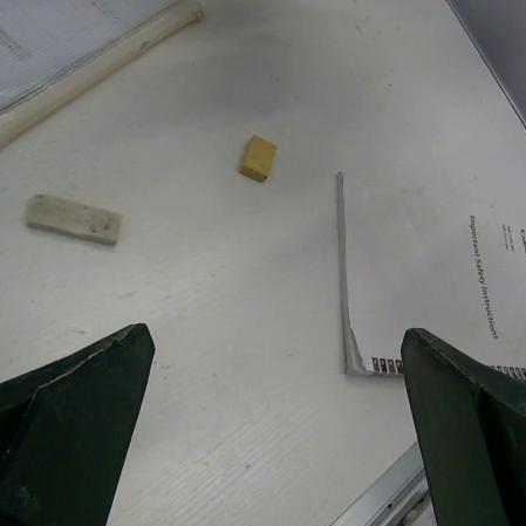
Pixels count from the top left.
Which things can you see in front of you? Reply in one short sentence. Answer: I can see a small yellow block, a longer pale block, a printed booklet and a pale rolled edge on a white surface, with my two dark gripper fingers.
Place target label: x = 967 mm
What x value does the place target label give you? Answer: 967 mm
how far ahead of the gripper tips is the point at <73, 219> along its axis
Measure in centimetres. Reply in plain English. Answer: Measured along the approach axis, the fingertips are short of the point at <73, 219> by 13.6cm.
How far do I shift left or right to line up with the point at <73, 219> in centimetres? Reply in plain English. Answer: The arm's lateral step to align the jaws with the point at <73, 219> is 13.5cm left.
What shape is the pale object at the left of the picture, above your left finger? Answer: A long rectangular block
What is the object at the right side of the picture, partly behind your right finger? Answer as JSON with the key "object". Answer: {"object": "safety instructions booklet"}
